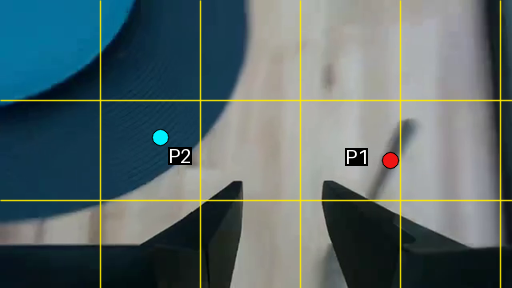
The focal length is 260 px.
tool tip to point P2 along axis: 12 centimeters.
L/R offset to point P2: 10 centimeters left.
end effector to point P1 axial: 16 centimeters.
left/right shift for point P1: 14 centimeters right.
